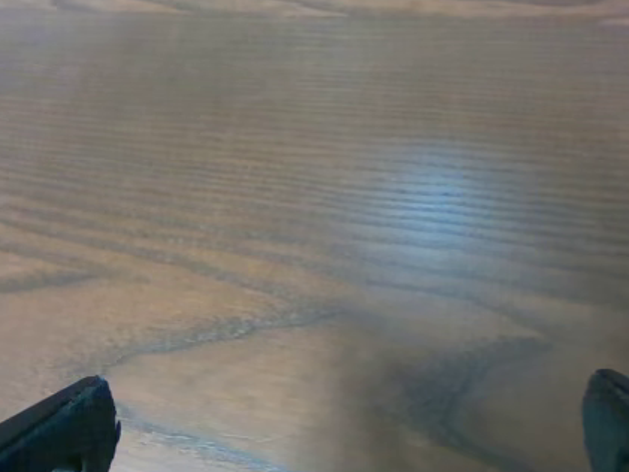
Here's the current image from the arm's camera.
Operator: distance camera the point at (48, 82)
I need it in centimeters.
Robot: About 29.6 cm.
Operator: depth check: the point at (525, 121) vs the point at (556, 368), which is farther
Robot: My answer is the point at (525, 121).
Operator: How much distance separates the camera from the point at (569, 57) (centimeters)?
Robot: Somewhere near 24.2 cm.
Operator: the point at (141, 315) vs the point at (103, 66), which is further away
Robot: The point at (103, 66) is the more distant one.
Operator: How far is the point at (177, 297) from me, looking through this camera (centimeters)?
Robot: It's 21.3 cm away.
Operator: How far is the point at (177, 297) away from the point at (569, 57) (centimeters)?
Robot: Roughly 22.7 cm in a straight line.
